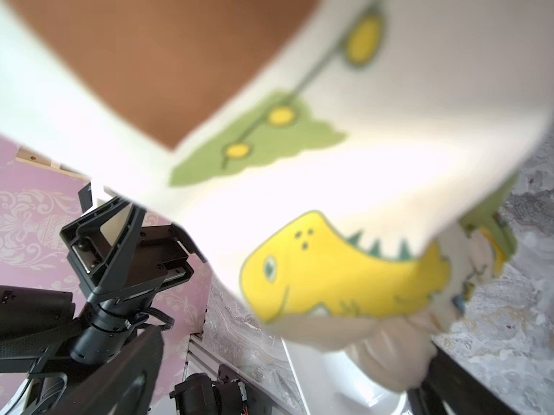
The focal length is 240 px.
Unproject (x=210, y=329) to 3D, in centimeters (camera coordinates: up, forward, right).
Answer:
(-33.1, 70.8, -19.2)

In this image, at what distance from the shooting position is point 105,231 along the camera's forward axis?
20.2 centimetres

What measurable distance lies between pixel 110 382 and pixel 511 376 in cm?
36.4

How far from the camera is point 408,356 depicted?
0.07m

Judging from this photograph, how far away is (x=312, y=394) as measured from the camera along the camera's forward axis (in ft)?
1.21

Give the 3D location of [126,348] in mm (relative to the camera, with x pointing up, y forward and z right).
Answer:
(-43, 80, -49)

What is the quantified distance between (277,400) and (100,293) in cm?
42.7

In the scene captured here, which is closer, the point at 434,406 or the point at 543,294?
the point at 434,406

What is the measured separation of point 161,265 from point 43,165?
0.44 meters

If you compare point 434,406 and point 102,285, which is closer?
point 434,406

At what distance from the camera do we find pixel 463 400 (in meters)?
0.07

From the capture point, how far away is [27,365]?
0.759 ft

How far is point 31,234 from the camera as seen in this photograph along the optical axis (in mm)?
572

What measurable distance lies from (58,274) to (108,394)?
2.395ft

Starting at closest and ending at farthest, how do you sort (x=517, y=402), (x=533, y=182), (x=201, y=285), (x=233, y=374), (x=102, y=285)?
(x=102, y=285)
(x=517, y=402)
(x=533, y=182)
(x=233, y=374)
(x=201, y=285)

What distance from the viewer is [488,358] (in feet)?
0.88

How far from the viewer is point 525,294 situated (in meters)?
0.26

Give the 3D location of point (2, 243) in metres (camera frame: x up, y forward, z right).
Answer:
(-0.075, 0.541, -0.615)

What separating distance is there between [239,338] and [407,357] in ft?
1.99

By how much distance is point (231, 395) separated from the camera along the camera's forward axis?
513 millimetres

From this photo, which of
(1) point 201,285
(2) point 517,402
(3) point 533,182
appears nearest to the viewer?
(2) point 517,402

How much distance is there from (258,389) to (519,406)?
1.387 feet

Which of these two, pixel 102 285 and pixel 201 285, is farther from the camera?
pixel 201 285
